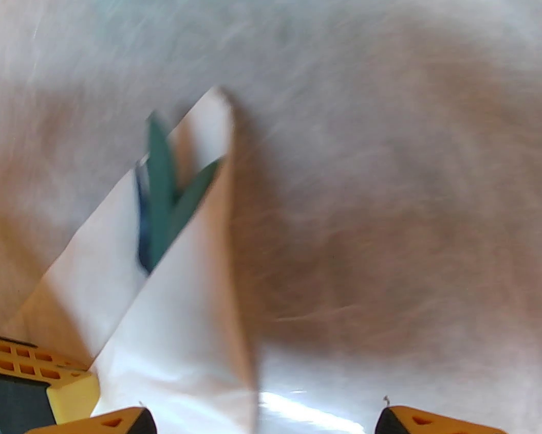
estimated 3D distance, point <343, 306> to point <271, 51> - 118 millimeters
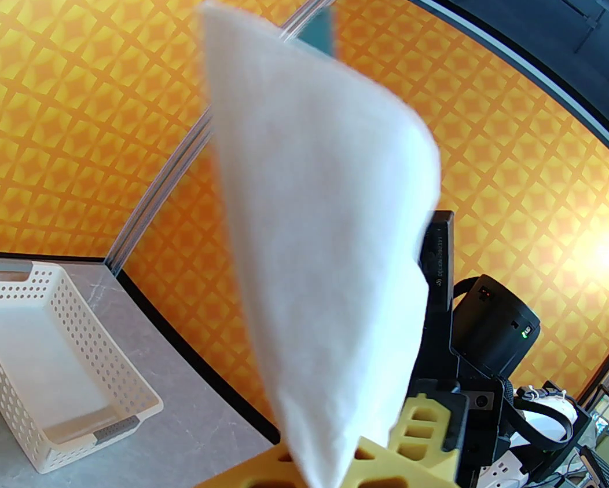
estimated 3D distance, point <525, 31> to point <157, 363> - 3307 millimeters
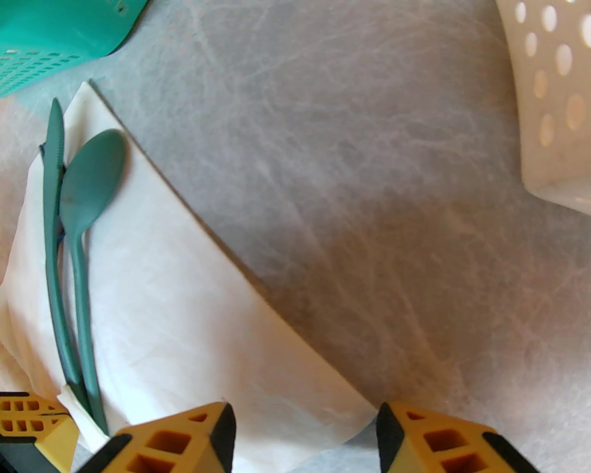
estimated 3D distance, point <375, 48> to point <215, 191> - 73 millimeters
